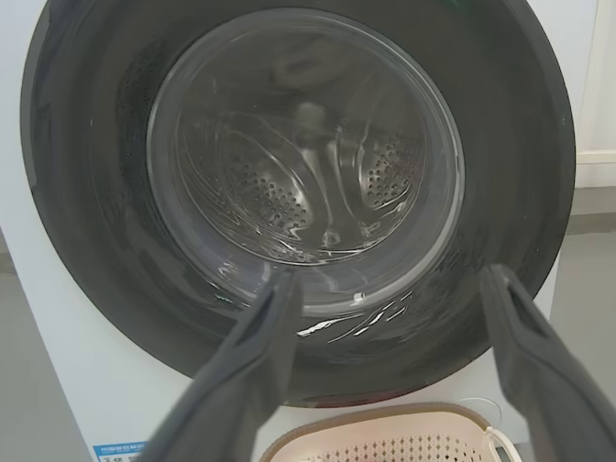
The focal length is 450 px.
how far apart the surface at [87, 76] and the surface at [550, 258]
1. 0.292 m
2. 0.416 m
2.
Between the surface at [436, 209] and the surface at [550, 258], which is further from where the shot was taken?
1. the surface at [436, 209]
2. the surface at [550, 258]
1.
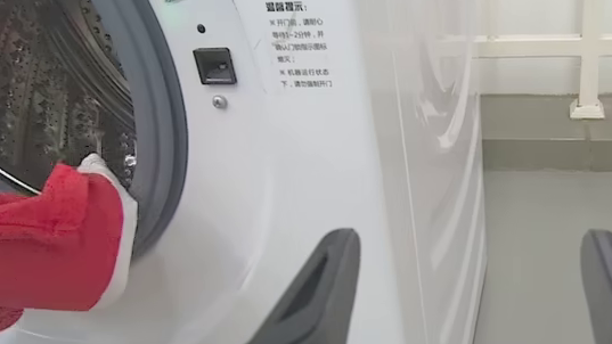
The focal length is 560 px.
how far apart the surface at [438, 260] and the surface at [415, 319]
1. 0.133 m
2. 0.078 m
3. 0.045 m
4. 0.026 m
2.
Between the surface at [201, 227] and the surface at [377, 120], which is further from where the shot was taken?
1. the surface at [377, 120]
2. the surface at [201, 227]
2.
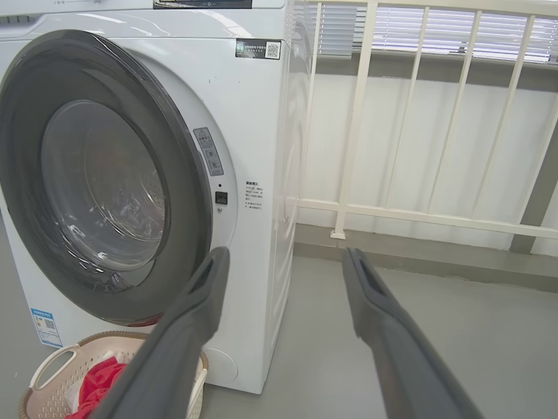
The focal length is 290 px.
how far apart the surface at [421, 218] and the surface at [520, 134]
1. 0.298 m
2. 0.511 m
2.
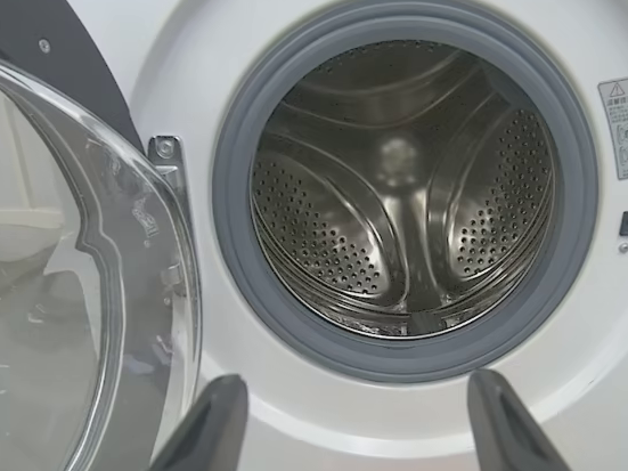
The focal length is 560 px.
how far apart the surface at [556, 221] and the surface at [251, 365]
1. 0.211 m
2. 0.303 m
2.
